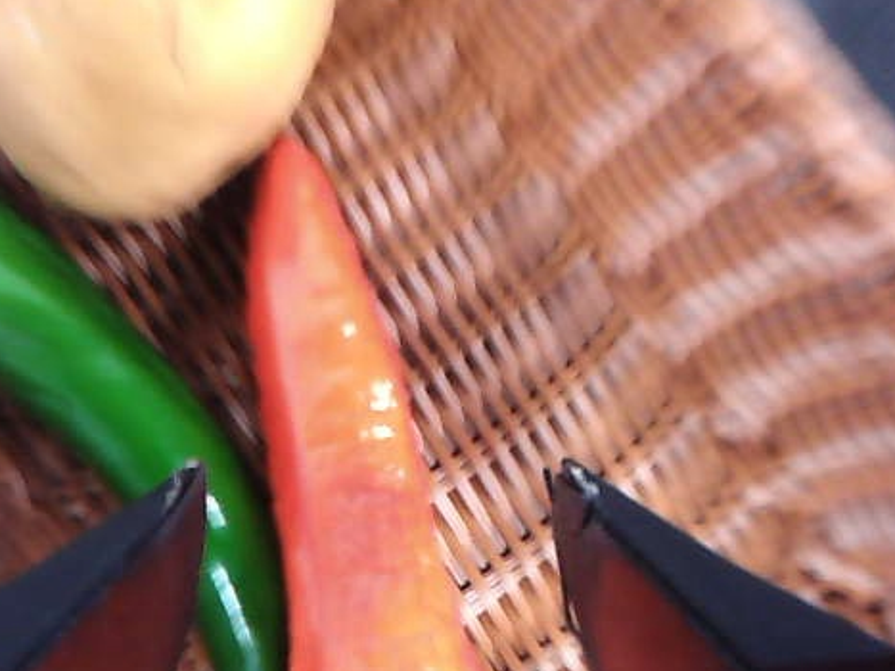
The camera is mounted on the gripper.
aligned with the green pepper at (6, 317) within 0.03m? Return JSON. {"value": false}
Does the direction the gripper faces take it within 0.04m of the blurred potato at (148, 18)? Return JSON. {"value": false}
Question for the scene: gripper goes 0.07m ahead in its facing direction — is the blurred potato at (148, 18) still beyond it? Return JSON. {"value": false}
how much further does the gripper need to advance to be level with the green pepper at (6, 317)
In metres, please. A rough figure will do. Return JSON. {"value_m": 0.04}
